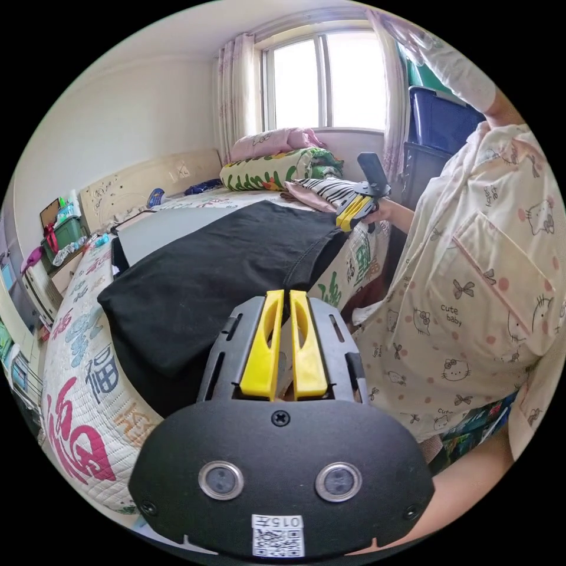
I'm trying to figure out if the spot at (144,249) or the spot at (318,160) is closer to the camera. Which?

spot at (144,249)

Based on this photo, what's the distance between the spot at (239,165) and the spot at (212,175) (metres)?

1.64

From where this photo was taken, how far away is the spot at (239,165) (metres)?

1.54

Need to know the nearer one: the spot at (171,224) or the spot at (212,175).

spot at (171,224)

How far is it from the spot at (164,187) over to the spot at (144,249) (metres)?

2.60

